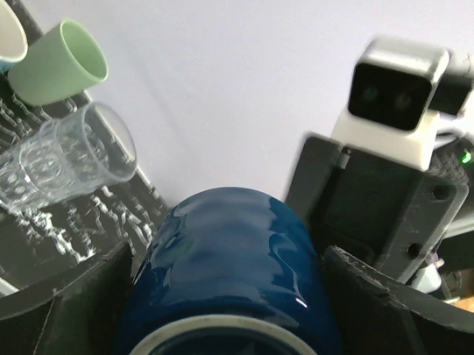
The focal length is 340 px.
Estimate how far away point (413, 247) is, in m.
0.18
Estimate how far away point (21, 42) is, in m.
0.32
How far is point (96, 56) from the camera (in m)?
0.45
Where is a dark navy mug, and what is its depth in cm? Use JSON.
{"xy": [228, 330], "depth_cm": 10.2}
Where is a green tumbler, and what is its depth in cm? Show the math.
Position in the image: (64, 63)
Opposite edges: (11, 86), (96, 43)
Span in pixels = √((96 − 11)² + (86 − 43)²) = 95 px
Actual span ≈ 12.0 cm
Depth = focal length × actual span / span in pixels = 340 × 12.0 / 95 = 42.9 cm
